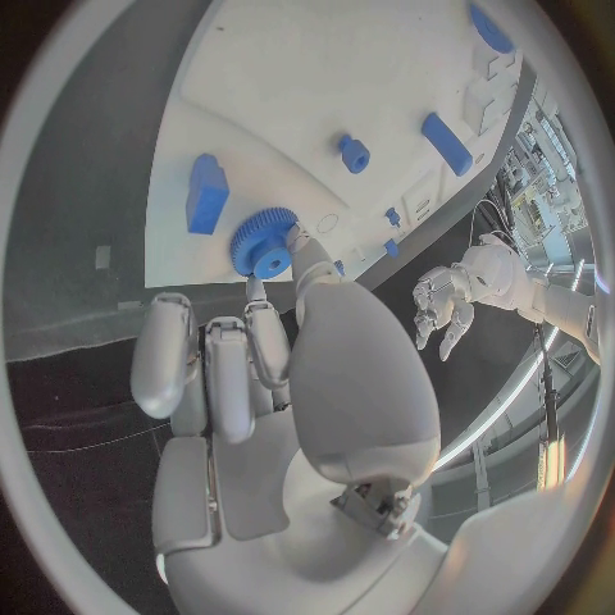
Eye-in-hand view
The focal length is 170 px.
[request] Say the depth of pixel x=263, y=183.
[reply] around 9.2 centimeters
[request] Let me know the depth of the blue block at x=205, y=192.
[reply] around 5.4 centimeters
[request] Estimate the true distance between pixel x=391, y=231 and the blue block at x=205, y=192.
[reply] around 27.4 centimeters
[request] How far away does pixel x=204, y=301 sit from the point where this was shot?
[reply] around 17.5 centimeters
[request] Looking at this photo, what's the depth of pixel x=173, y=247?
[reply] around 9.4 centimeters
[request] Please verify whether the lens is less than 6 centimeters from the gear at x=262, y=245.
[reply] no
